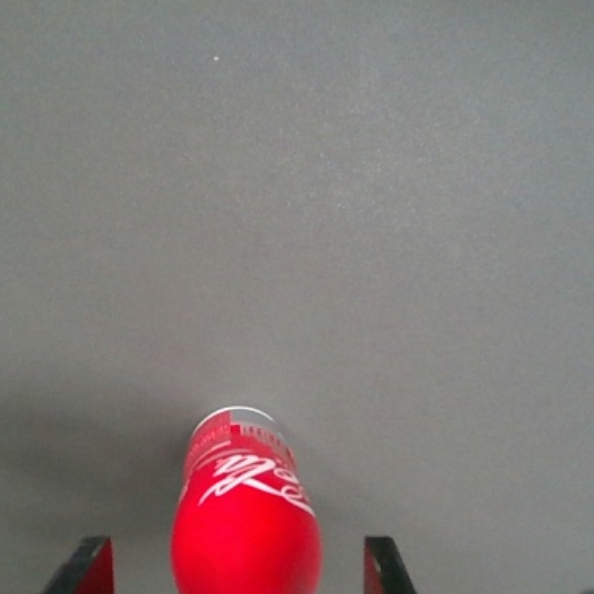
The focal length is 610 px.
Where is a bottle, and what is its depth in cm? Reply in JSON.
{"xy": [245, 552], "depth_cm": 17.0}
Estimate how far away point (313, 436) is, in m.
0.312
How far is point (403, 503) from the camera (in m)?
0.322
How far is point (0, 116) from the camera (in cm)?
27.8
